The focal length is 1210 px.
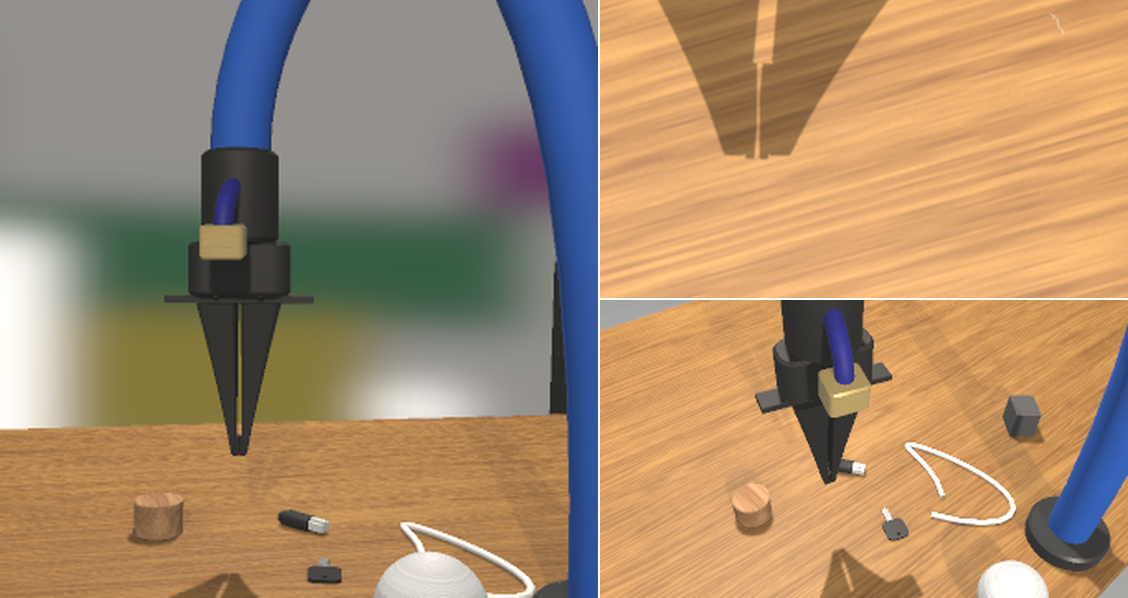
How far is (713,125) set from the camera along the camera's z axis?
0.757 ft

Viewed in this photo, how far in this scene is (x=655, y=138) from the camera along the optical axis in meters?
0.230

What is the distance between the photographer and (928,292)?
23.6cm

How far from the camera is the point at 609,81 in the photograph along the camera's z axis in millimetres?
229

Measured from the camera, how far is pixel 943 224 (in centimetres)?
23.5

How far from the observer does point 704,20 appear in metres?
0.229
